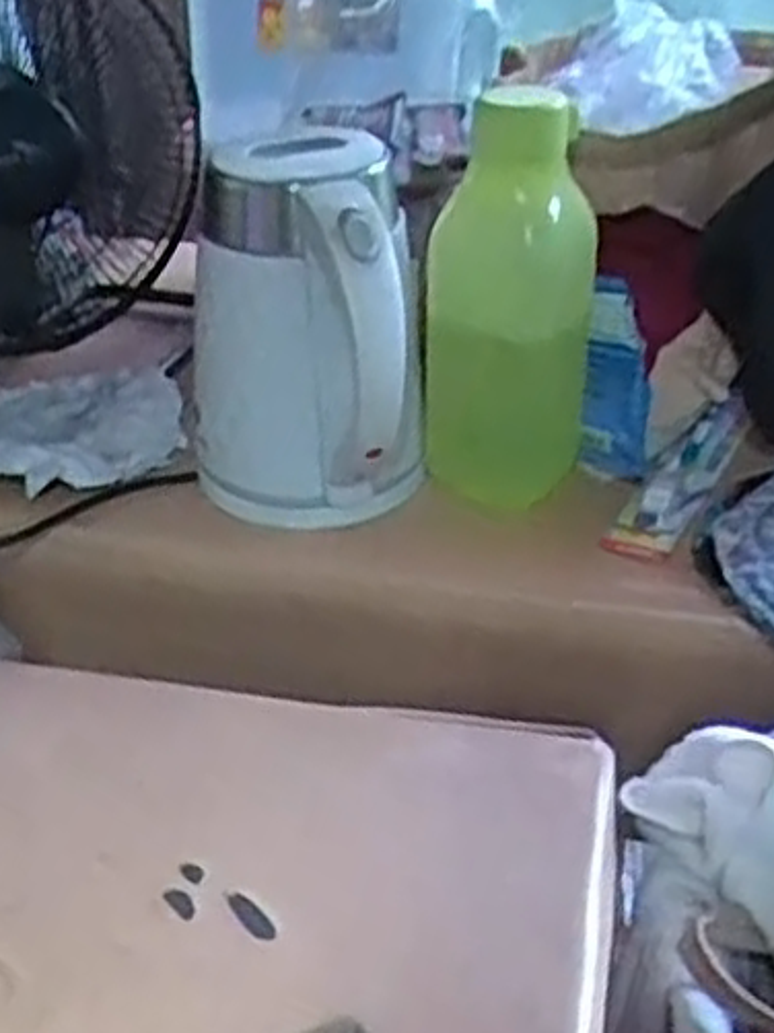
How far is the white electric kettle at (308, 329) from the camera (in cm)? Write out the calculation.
Edge pixels: (308, 127), (308, 528)
True span ≈ 23.9 cm
Span in pixels = 528 - 127 = 401 px
Focal length ≈ 1300 px
Depth = focal length * true span / span in pixels = 1300 * 23.9 / 401 = 77.5 cm
